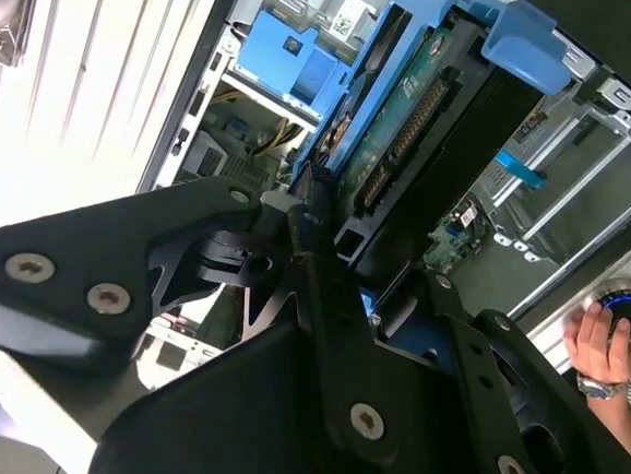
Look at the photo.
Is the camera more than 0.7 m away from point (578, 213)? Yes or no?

No.

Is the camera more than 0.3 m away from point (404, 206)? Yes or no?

No.

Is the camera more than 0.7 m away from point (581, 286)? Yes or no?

No.

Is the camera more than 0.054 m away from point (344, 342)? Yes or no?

Yes.

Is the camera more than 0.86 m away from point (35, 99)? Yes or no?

No.

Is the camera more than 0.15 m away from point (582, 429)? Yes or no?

No.

